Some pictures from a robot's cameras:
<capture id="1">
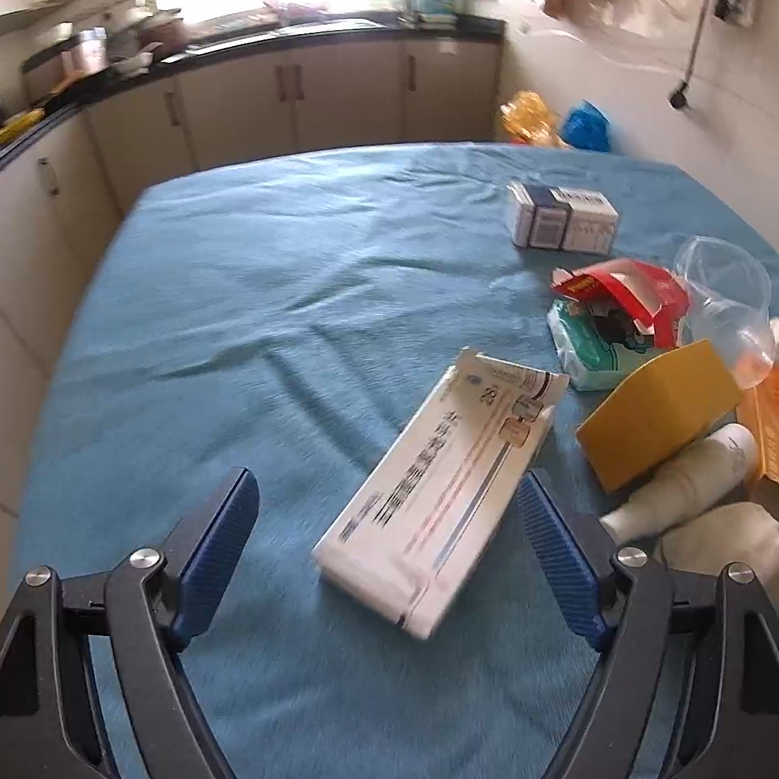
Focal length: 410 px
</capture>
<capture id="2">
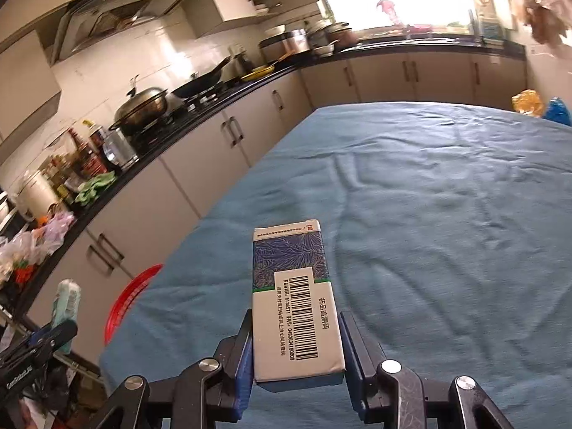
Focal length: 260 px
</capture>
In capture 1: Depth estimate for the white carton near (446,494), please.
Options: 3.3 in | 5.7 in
5.7 in
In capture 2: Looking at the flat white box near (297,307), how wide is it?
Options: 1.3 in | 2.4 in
1.3 in
